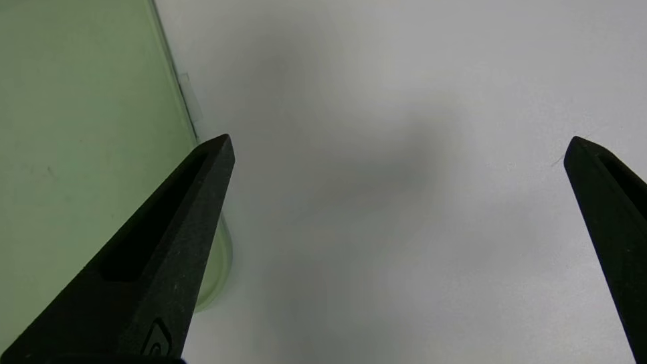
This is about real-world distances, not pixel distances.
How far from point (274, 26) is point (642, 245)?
23.2 cm

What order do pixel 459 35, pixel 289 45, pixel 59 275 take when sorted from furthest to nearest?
pixel 59 275, pixel 289 45, pixel 459 35

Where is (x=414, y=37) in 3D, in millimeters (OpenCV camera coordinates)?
(52, -83, 242)

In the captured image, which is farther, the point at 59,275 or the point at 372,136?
the point at 59,275

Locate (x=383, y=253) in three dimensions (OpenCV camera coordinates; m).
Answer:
(0.035, 0.041, 0.250)

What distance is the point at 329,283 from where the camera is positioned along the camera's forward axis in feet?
0.847

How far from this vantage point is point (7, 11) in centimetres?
30.7

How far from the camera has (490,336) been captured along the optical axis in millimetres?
236

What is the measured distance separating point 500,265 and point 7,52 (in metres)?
0.346

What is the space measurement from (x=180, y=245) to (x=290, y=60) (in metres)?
0.195

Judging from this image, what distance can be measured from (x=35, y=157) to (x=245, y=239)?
0.157m

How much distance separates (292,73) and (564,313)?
0.205 m

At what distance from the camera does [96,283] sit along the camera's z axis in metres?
0.073

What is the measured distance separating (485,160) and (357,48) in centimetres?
9.8

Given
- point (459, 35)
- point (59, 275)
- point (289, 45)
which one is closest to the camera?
point (459, 35)

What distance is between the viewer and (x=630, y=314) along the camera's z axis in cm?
8.1

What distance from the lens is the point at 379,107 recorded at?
0.248m

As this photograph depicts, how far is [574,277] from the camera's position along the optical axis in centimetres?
22.4

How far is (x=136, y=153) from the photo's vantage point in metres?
0.285

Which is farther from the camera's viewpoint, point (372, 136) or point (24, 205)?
point (24, 205)

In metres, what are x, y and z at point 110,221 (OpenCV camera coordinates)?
(-0.136, 0.025, 0.292)

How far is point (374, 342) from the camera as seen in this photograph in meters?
0.253

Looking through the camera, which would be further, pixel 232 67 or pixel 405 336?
pixel 232 67
